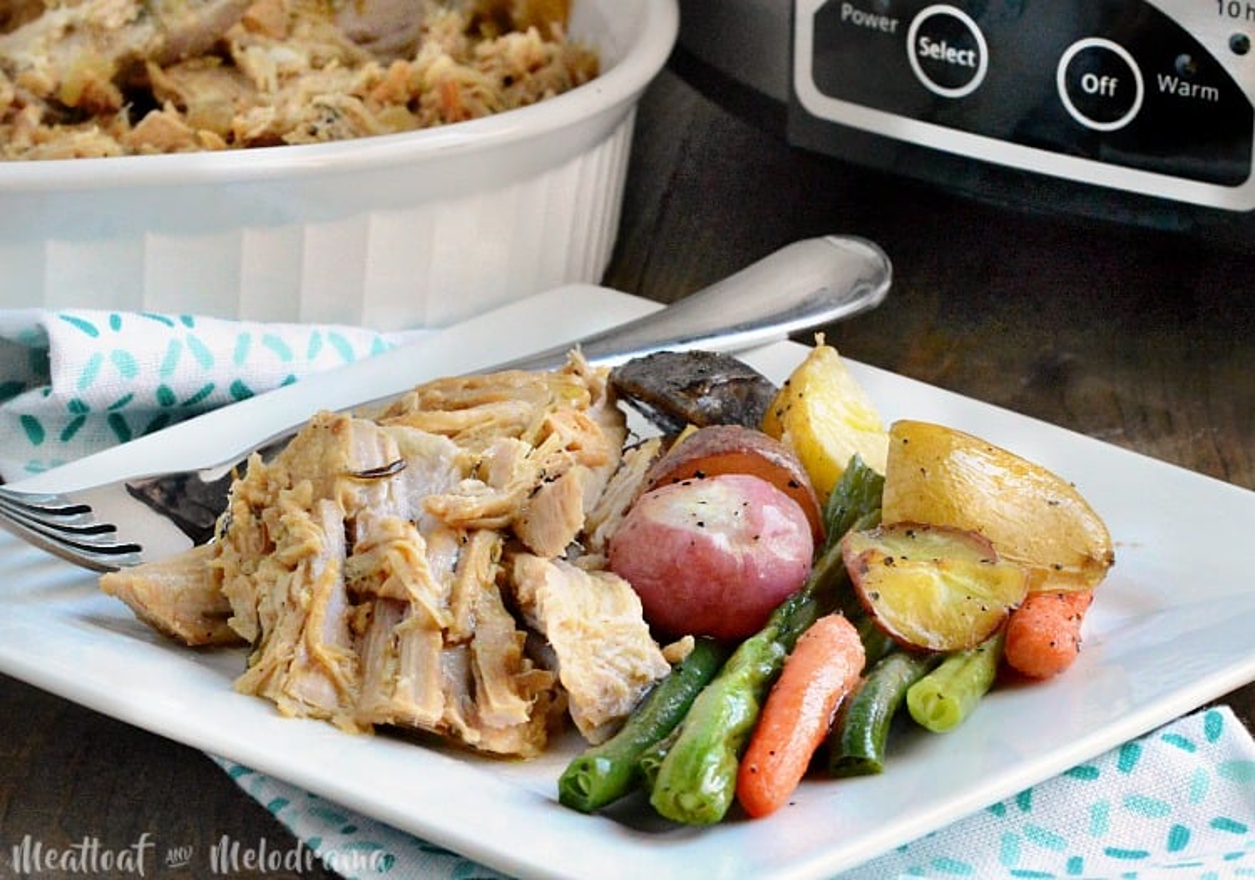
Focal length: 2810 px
Question: Could you tell me how far apart the green bean at pixel (750, 680) and the shredded meat at pixel (429, 566) really are in centimetres? Number only.
Answer: 7.1

Question: How far apart, point to point, are the red potato at pixel (713, 554) and the baby carrot at pixel (799, 713) in centimetres? Number only.
Answer: 4.9

Question: the depth at the spot at (1247, 616) in centimetres? Number only.
Answer: 60.6

Question: Depth reading at the shredded meat at pixel (429, 566) in centimetres? Number only.
Answer: 57.9

